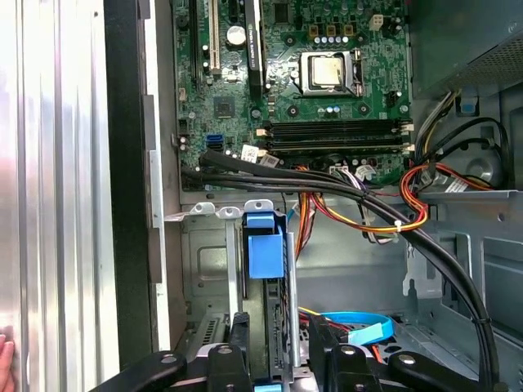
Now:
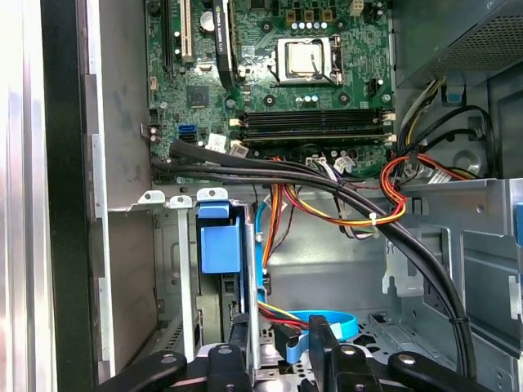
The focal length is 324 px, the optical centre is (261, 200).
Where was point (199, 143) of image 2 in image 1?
[227, 152]
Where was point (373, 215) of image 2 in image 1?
[398, 222]
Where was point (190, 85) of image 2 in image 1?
[217, 96]
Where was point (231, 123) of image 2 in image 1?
[258, 133]
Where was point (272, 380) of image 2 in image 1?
[306, 377]
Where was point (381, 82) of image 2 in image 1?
[399, 93]
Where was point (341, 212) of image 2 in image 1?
[365, 219]
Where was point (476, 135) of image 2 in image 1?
[488, 144]
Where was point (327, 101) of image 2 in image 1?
[348, 112]
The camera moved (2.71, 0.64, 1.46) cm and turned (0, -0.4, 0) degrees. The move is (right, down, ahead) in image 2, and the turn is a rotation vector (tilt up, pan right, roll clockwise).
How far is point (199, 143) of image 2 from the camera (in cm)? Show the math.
Same point in image 1: (227, 152)
Lens distortion: small
With the camera's turn undone = (227, 152) rotated by (0, 0.4, 0) degrees = (229, 152)
Disparity in x = 229 - 199 = 30 px
Pixels from centre = 229 - 261 = -32 px
Depth = (focal length · move right - pixels from centre · move ahead) / disparity = (324 · 2.71 - (-32) · 1.46) / 30 = (878.04 - (-46.72)) / 30 = 924.76 / 30 = 30.8 cm
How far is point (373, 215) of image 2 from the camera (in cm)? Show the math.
Same point in image 1: (398, 222)
Lens distortion: small
With the camera's turn undone = (398, 222) rotated by (0, 0.4, 0) degrees = (401, 222)
Disparity in x = 401 - 373 = 28 px
Pixels from centre = 401 - 261 = 140 px
Depth = (focal length · move right - pixels from centre · move ahead) / disparity = (324 · 2.71 - 140 · 1.46) / 28 = (878.04 - 204.4) / 28 = 673.64 / 28 = 24.1 cm
